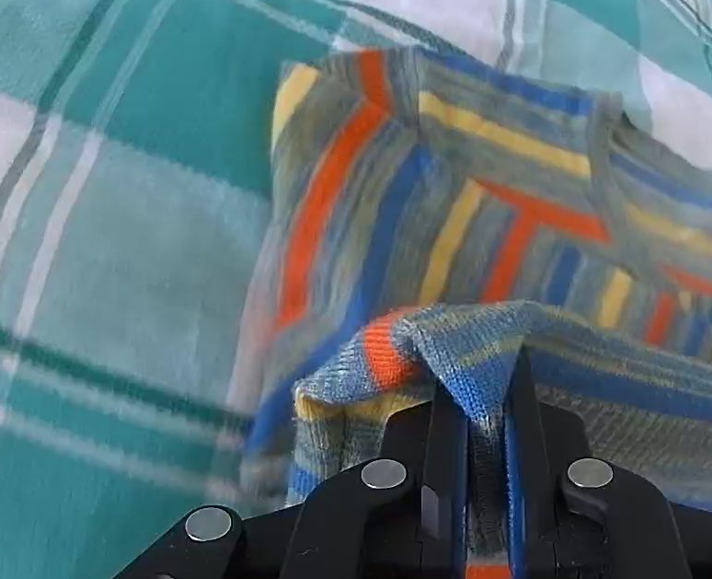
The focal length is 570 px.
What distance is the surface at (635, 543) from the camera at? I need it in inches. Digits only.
2.4
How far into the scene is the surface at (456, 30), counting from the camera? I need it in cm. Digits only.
24.0
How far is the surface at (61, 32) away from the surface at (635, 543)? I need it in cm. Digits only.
23.0
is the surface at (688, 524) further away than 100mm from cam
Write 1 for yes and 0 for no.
0
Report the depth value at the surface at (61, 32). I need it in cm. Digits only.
18.0
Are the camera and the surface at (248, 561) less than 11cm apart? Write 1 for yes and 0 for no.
1
